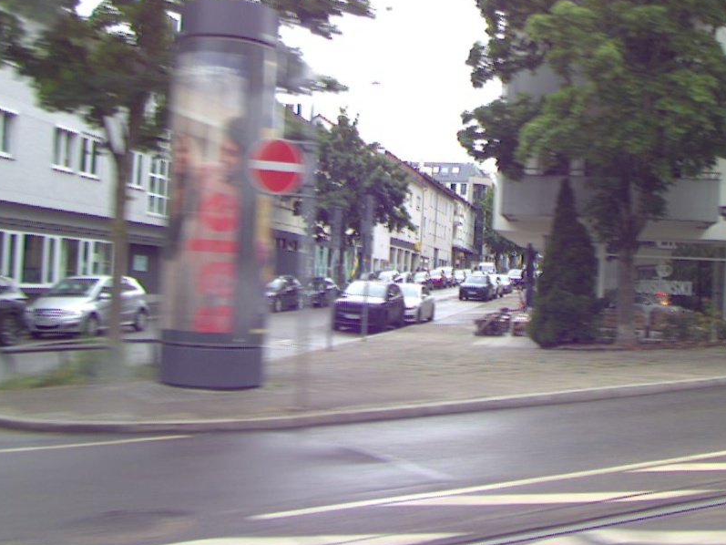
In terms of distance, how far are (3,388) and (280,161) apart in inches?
203

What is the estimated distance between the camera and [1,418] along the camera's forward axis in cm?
946

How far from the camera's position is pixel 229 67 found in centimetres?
1140

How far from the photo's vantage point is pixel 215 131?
1137 cm

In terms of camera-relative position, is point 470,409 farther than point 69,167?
No

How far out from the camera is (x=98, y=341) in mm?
14104

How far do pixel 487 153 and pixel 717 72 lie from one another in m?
6.43

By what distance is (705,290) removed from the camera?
25288 mm

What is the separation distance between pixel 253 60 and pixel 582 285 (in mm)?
12079

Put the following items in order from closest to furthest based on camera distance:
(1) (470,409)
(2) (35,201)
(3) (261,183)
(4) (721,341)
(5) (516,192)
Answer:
(3) (261,183) → (1) (470,409) → (4) (721,341) → (5) (516,192) → (2) (35,201)

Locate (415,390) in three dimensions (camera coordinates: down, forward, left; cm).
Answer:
(141, 1119, -66)

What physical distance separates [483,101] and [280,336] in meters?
8.54

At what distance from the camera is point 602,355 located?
1670cm

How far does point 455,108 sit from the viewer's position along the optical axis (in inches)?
815

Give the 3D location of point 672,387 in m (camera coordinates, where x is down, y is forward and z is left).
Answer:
(1.52, 12.26, -4.26)

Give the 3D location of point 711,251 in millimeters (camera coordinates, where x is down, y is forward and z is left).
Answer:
(-588, 25217, -9896)

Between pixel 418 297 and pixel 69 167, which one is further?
pixel 418 297

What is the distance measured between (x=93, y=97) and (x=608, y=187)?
11.3 meters

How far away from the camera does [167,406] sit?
33.3 feet

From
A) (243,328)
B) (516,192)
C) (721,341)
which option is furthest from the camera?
(516,192)

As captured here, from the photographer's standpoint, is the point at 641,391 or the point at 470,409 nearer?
the point at 470,409

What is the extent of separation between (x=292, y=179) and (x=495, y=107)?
450 inches

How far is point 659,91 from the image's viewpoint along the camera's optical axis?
619 inches
